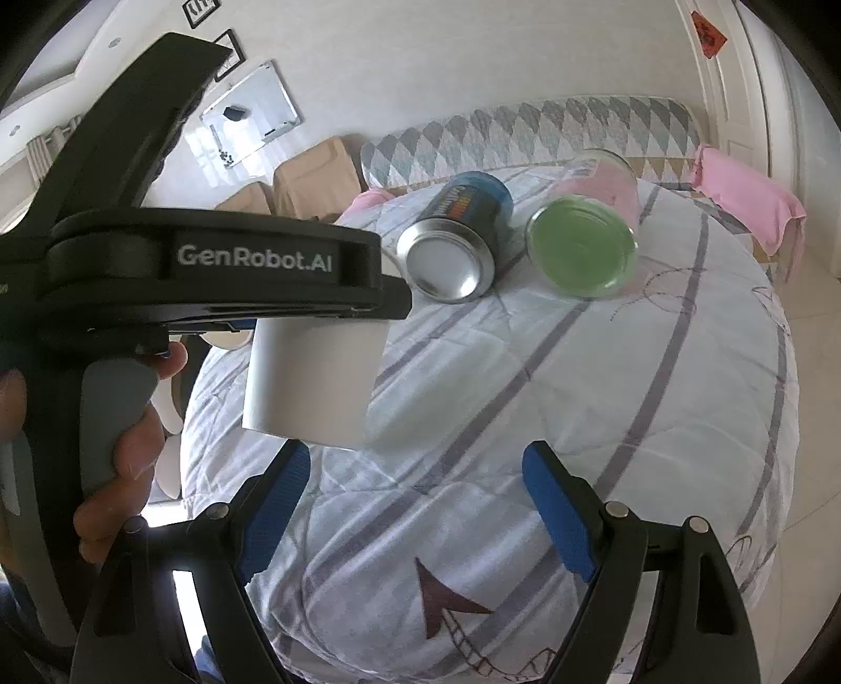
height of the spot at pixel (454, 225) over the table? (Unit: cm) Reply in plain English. The spot at pixel (454, 225) is 5.0 cm above the table.
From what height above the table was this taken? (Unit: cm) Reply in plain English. The camera is 11.5 cm above the table.
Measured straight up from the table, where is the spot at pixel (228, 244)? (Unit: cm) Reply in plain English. Relative to the table, the height of the spot at pixel (228, 244) is 10.9 cm.
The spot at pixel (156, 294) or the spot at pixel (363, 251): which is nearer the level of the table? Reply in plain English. Of the spot at pixel (156, 294) and the spot at pixel (363, 251), the spot at pixel (363, 251) is lower.
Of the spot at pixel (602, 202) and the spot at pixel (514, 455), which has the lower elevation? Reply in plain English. Of the spot at pixel (602, 202) and the spot at pixel (514, 455), the spot at pixel (514, 455) is lower.
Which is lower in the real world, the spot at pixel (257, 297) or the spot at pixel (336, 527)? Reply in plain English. Of the spot at pixel (257, 297) and the spot at pixel (336, 527), the spot at pixel (336, 527) is lower.
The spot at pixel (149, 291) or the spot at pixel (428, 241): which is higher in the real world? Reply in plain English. Of the spot at pixel (149, 291) and the spot at pixel (428, 241), the spot at pixel (149, 291) is higher.
